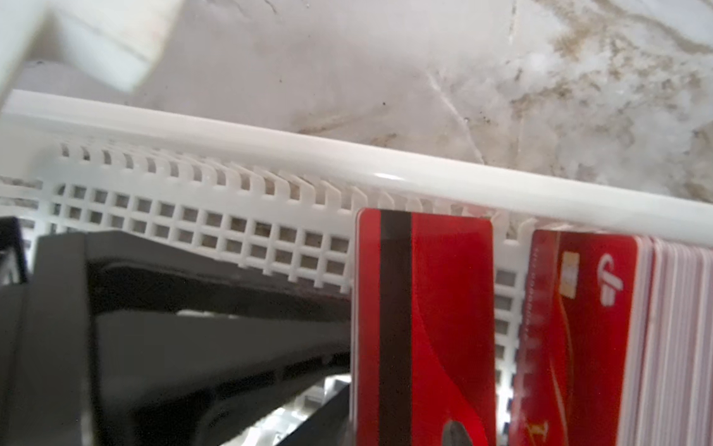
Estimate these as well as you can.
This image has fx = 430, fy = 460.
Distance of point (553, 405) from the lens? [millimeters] 104 millimeters
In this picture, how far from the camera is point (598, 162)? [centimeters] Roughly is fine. 13 centimeters
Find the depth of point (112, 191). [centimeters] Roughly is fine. 17 centimeters
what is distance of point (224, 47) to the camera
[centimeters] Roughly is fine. 17 centimeters
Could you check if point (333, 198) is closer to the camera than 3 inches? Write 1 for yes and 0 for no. 0
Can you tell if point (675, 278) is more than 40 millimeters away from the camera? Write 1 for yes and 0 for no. 1
